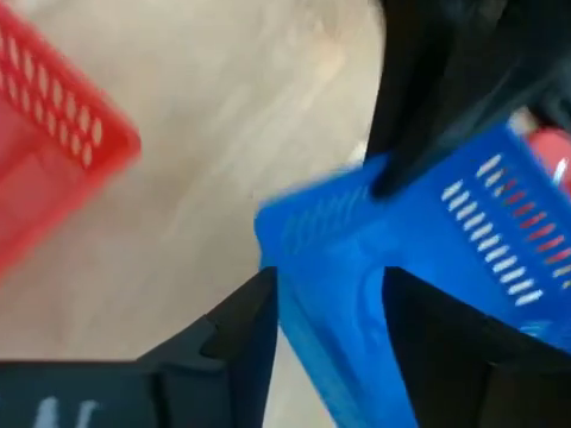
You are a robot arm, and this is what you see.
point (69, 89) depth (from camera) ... 0.154 meters
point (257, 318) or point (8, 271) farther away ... point (8, 271)
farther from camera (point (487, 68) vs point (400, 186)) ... point (400, 186)
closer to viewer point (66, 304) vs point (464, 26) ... point (464, 26)
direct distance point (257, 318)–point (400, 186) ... 0.092 meters
